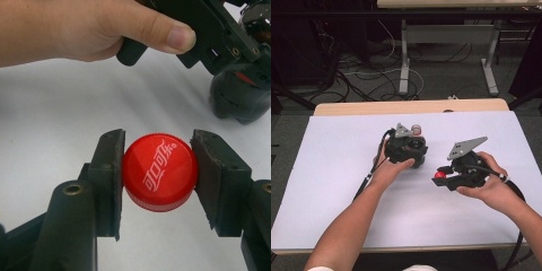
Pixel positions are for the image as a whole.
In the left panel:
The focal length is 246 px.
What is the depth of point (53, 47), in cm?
20.3
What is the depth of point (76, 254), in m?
0.05
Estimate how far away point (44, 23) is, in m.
0.19
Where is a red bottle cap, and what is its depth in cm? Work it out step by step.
Pixel: (159, 169)
Opposite edges: (160, 133), (160, 211)
Size in pixels = 211 - 133 = 78 px
True size ≈ 2.8 cm
Depth = focal length · true size / size in pixels = 246 · 2.8 / 78 = 8.8 cm
